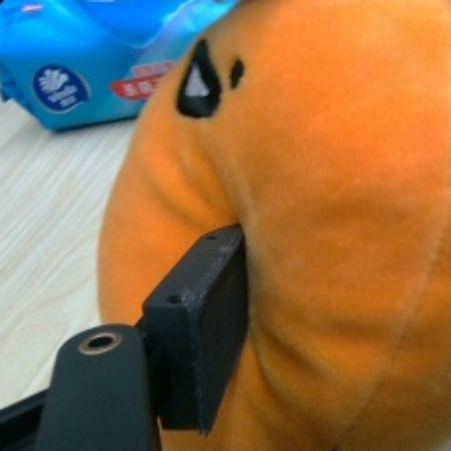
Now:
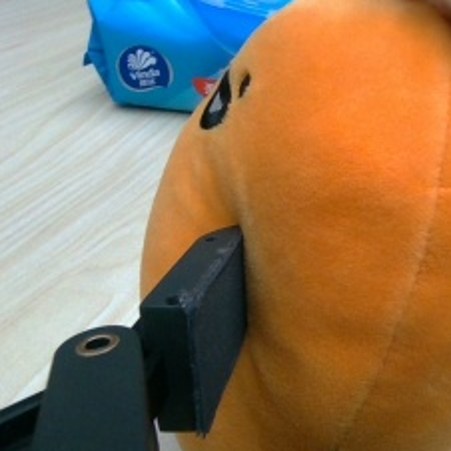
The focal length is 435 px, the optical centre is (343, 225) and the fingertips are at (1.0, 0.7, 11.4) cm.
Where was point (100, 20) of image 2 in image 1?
[0, 51]
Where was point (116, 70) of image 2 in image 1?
[35, 98]
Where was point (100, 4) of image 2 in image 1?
out of view
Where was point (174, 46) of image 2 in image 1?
[79, 57]
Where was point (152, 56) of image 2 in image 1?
[62, 73]
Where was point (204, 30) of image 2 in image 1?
[102, 31]
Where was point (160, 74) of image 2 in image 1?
[77, 89]
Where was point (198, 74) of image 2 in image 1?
[112, 79]
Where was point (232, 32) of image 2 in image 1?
[130, 25]
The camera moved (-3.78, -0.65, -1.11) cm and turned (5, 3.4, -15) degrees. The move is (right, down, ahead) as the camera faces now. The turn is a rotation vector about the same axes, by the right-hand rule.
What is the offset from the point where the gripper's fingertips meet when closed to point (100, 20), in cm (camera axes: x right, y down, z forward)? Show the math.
In image 1: (0, 51)
Lens distortion: small
With the camera's turn undone = (0, 51) rotated by (-5, -3.4, 15) degrees = (25, 1)
Shift in x = 25 - 100 = -75 px
Pixels from centre = 25 - 343 = -318 px
Depth = (focal length · move right - pixels from centre · move ahead) / shift = (435 · (-3.78) - (-318) · (-1.11)) / (-75) = (-1644.3 - 352.98) / (-75) = -1997.28 / (-75) = 26.6 cm
Right of the camera ≈ -15.1 cm
Down from the camera ≈ -12.6 cm
Offset = (right, down, depth) - fingertips = (-15.1, -12.6, 26.6) - (1.0, 0.7, 11.4) = (-16.1, -13.3, 15.2) cm
Between the fingers? no
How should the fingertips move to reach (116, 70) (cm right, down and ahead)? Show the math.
In image 1: (35, 98)
Lens distortion: small
With the camera's turn undone = (35, 98) rotated by (-5, -3.4, 15) degrees = (45, 55)
Shift in x = 45 - 116 = -71 px
Pixels from centre = 45 - 343 = -298 px
Depth = (focal length · move right - pixels from centre · move ahead) / shift = (435 · (-3.78) - (-298) · (-1.11)) / (-71) = (-1644.3 - 330.78) / (-71) = -1975.08 / (-71) = 27.8 cm
Right of the camera ≈ -14.7 cm
Down from the camera ≈ -10.0 cm
Offset = (right, down, depth) - fingertips = (-14.7, -10.0, 27.8) - (1.0, 0.7, 11.4) = (-15.7, -10.7, 16.4) cm
Between the fingers? no
